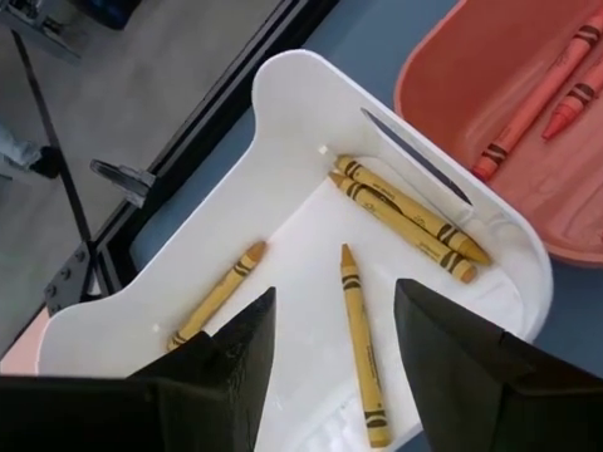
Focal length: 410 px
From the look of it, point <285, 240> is 9.2 inches from the camera.
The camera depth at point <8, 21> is 88.2 inches.
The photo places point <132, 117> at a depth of 75.7 inches.
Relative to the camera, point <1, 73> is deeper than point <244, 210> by 113.2 inches.
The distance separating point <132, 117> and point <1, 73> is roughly 80.5 inches.
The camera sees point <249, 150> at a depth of 7.5 inches.
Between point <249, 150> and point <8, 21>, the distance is 112.3 inches.
